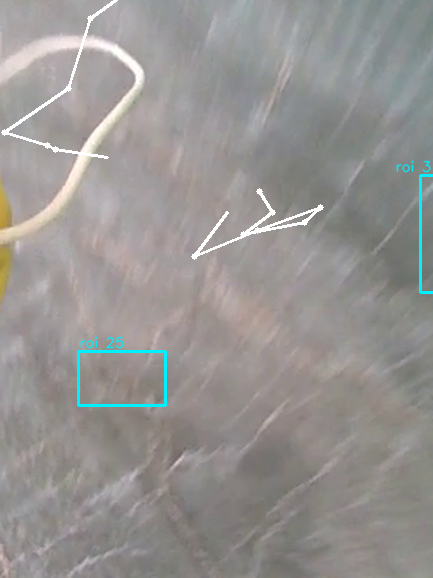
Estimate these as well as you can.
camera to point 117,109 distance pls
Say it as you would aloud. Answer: Sixteen centimetres.
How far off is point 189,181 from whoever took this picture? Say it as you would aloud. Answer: Sixteen centimetres.
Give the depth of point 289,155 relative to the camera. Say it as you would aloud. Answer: Sixteen centimetres.
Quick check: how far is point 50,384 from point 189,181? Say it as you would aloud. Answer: Six centimetres.
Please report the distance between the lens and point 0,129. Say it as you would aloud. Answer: Seventeen centimetres.
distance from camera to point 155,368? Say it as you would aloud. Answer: Fifteen centimetres.
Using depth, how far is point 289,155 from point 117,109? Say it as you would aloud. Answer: Four centimetres.
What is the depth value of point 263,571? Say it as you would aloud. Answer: Thirteen centimetres.
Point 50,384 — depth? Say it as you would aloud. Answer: Fifteen centimetres.
